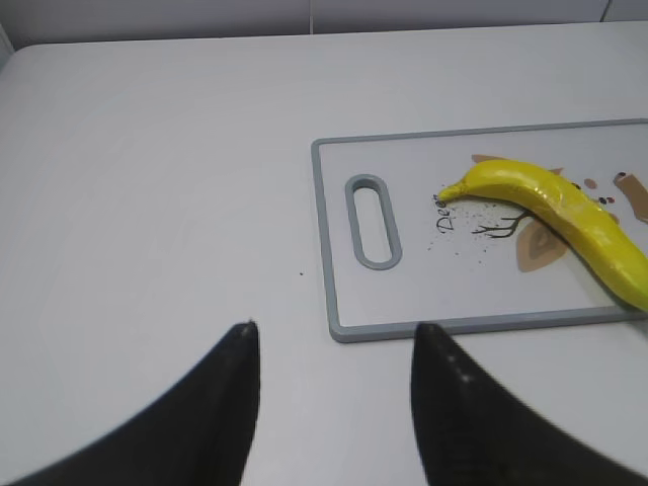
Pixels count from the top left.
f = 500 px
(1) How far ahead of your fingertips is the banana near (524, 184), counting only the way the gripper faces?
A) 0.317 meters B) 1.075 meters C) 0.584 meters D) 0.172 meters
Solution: A
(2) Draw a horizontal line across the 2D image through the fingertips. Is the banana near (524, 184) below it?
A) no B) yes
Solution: A
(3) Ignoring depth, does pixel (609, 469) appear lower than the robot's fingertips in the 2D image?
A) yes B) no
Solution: A
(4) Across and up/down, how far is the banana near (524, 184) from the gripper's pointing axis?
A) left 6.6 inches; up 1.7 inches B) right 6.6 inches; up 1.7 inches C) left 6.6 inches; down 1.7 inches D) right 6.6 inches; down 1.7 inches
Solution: D
